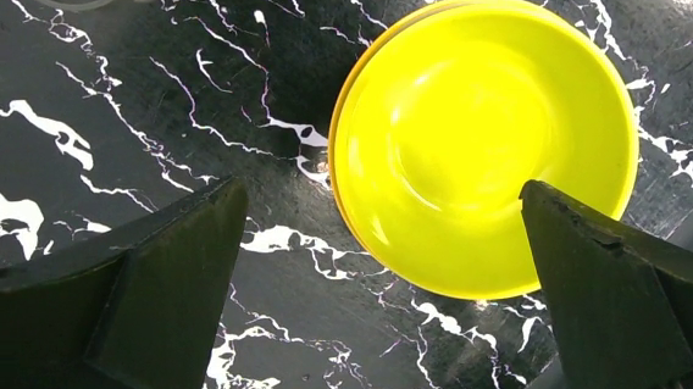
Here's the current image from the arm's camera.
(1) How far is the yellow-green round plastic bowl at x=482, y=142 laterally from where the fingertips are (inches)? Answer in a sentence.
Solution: The left/right displacement of the yellow-green round plastic bowl at x=482, y=142 relative to the tool tip is 1.7 in right.
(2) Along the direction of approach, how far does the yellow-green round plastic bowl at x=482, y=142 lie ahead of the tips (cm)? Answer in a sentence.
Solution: The approach depth from the fingertips to the yellow-green round plastic bowl at x=482, y=142 is about 5.8 cm.
